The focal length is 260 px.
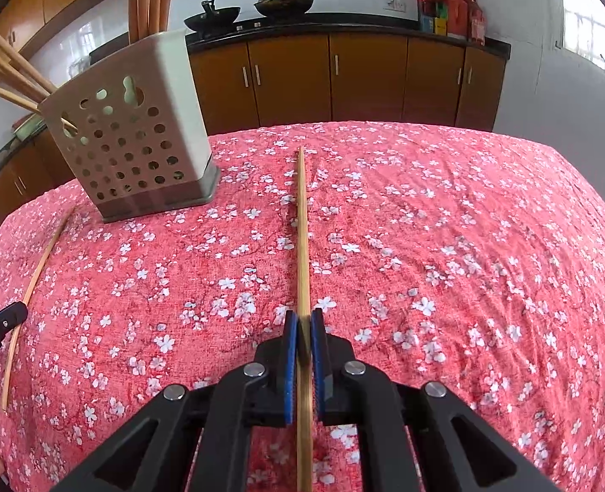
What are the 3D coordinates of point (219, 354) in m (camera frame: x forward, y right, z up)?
(0.118, -0.042, -0.055)

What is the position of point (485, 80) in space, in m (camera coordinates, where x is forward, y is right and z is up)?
(1.038, 1.102, 1.017)

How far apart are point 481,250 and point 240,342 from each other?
0.164 meters

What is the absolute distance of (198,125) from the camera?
18.1 cm

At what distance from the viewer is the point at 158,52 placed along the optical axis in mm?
106

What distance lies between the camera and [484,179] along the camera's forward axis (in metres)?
0.211

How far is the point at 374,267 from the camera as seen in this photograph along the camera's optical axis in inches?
5.85

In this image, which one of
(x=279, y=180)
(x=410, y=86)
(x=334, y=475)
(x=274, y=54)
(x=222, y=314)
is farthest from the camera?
(x=410, y=86)

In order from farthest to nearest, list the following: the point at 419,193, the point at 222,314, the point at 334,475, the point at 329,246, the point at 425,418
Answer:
the point at 419,193, the point at 329,246, the point at 222,314, the point at 334,475, the point at 425,418

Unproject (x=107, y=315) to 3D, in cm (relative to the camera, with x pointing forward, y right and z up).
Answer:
(13.4, -13.2, -4.6)

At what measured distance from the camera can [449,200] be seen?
18.8 centimetres

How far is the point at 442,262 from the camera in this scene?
0.480ft

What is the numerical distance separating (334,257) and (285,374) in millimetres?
94

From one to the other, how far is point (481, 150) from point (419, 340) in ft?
0.907

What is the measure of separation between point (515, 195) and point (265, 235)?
0.246 meters

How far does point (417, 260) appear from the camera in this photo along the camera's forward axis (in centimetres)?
14.9

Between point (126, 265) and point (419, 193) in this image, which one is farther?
point (419, 193)

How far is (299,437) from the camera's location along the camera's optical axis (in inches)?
3.46

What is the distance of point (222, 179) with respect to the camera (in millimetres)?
226

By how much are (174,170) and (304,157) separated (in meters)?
0.122

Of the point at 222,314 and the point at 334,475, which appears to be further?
the point at 222,314

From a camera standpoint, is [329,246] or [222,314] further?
[329,246]

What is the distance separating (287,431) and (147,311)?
0.108 meters
